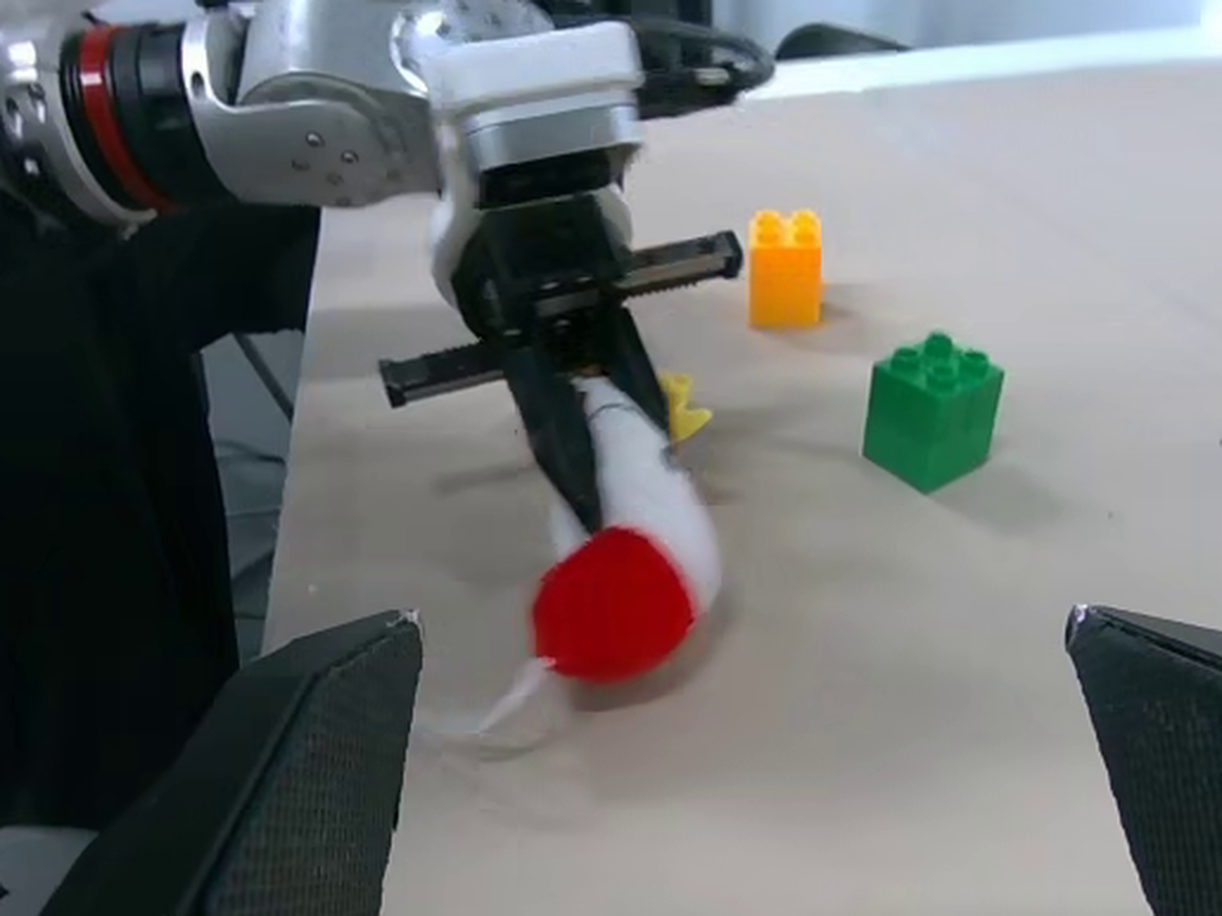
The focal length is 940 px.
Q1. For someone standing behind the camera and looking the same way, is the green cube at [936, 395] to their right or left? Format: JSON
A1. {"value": "right"}

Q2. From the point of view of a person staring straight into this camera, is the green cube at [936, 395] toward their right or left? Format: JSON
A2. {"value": "left"}

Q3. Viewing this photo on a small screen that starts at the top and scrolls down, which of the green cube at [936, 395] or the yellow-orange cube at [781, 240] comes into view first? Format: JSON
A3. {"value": "the yellow-orange cube"}

